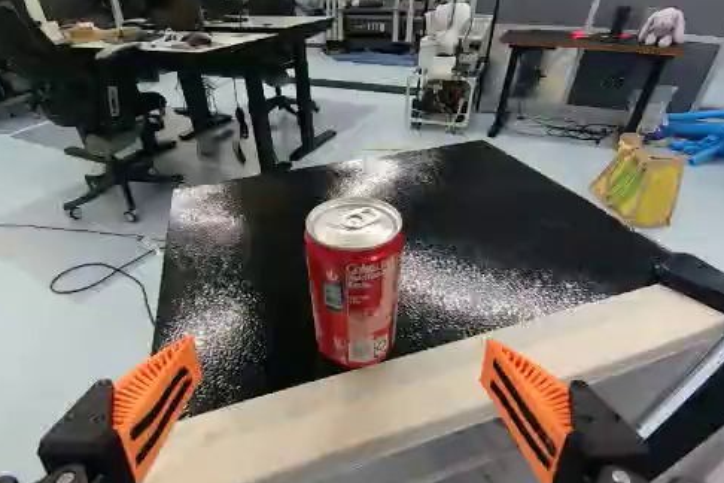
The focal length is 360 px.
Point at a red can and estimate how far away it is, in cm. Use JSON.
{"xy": [353, 288], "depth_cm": 19.8}
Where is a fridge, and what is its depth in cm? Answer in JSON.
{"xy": [505, 234], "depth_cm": 36.5}
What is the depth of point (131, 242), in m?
1.751
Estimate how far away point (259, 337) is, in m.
0.270
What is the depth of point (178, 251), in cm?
35.6
